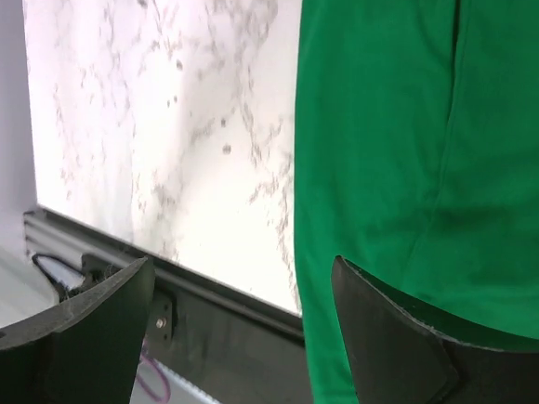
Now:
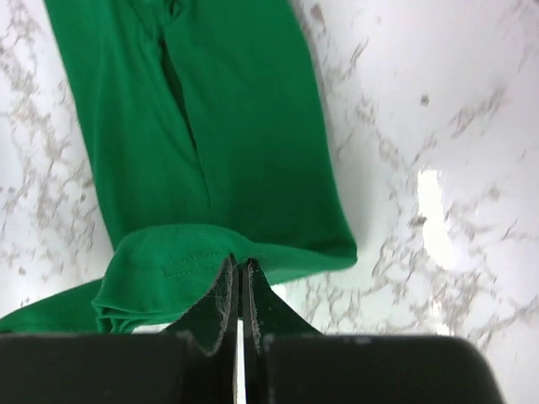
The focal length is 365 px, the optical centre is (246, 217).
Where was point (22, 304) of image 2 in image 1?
[169, 103]
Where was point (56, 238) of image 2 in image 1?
[227, 27]
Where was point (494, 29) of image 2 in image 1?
out of view
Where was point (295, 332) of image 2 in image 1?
on the gripper
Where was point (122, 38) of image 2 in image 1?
out of view
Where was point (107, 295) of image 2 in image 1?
moved
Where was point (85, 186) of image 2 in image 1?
out of view
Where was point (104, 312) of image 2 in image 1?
moved
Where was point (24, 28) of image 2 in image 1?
out of view
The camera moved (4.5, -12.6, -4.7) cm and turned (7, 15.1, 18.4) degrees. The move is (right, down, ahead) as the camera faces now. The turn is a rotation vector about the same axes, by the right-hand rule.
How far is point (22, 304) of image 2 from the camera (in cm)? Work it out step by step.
Match in image 1: (169, 103)
Lens distortion: small
Without the rotation = (169, 103) rotated by (-7, -15.1, -18.4) degrees = (36, 189)
Disparity in y = 189 - 304 = -115 px
Pixels from centre = 189 - 217 = -28 px
Depth = (focal length * move down - pixels from centre * move ahead) / disparity = (365 * (-12.6) - (-28) * (-4.7)) / (-115) = (-4599 - 131.6) / (-115) = -4730.6 / (-115) = 41.1 cm
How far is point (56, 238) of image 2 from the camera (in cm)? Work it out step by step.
Match in image 1: (227, 27)
Lens distortion: small
Without the rotation = (227, 27) rotated by (-7, -15.1, -18.4) degrees = (78, 100)
Disparity in y = 100 - 238 = -138 px
Pixels from centre = 100 - 217 = -117 px
Depth = (focal length * move down - pixels from centre * move ahead) / disparity = (365 * (-12.6) - (-117) * (-4.7)) / (-138) = (-4599 - 549.9) / (-138) = -5148.9 / (-138) = 37.3 cm
